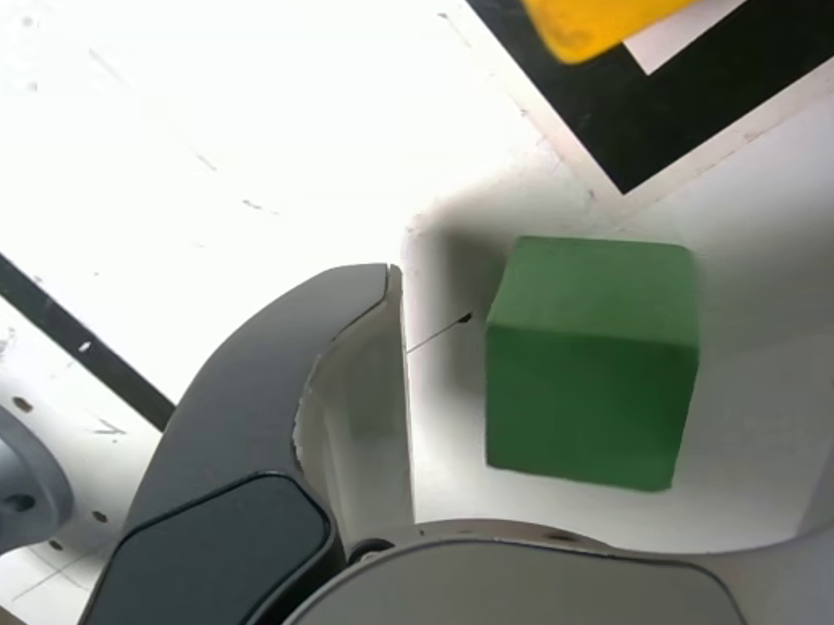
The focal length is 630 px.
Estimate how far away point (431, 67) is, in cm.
13.7
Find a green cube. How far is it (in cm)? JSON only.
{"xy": [590, 360], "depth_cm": 11.9}
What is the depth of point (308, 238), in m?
0.17
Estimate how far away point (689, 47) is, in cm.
12.0
